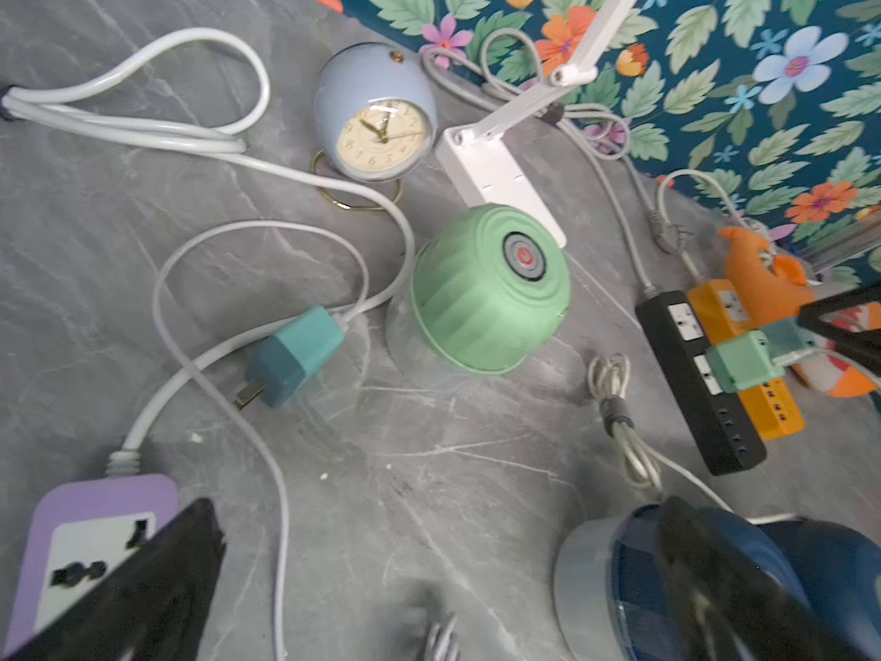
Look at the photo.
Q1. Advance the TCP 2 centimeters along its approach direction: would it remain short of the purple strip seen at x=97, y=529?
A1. yes

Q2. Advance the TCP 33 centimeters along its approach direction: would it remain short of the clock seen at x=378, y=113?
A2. no

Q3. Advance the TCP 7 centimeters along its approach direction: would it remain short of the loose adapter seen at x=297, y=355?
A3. yes

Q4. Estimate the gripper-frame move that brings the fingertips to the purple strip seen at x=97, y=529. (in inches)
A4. left by 5.4 inches; down by 3.0 inches; forward by 2.0 inches

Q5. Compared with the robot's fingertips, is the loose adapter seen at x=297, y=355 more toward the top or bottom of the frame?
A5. top

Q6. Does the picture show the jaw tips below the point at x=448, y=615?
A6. no

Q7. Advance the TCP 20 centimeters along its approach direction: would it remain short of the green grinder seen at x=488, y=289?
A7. no

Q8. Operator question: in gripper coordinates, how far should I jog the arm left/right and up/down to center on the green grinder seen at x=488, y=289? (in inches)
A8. right by 0.9 inches; down by 0.9 inches

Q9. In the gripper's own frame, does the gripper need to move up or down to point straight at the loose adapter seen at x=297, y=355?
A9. down

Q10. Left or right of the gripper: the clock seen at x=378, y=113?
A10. left

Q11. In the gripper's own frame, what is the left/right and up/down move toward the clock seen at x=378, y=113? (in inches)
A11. left by 1.8 inches; up by 1.7 inches

